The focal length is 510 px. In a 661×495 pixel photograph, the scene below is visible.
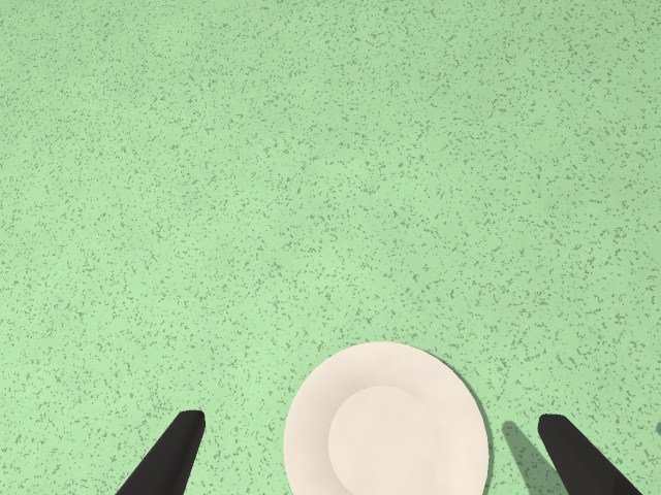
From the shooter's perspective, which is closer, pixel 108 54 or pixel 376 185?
pixel 376 185

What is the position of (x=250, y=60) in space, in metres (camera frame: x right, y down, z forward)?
(-0.088, -0.207, 0.562)

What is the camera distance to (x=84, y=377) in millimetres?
483

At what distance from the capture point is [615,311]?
415mm

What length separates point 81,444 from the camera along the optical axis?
0.46 meters

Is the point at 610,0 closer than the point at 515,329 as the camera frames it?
No

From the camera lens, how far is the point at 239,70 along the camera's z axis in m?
0.56

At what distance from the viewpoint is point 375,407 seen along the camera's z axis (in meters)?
0.42

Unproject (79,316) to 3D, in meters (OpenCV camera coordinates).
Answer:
(-0.249, 0.068, 0.504)

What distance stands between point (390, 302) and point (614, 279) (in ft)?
0.61

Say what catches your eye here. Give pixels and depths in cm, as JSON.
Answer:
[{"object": "plate", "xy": [384, 427], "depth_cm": 41.7}]

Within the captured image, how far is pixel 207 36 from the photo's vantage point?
58.3cm

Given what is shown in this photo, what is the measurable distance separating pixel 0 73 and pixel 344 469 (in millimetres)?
612

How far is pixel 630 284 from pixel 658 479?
0.484 ft

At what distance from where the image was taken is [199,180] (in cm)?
52.6

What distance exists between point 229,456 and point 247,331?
10.7cm

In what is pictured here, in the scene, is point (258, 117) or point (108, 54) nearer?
point (258, 117)

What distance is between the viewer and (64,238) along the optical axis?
535mm
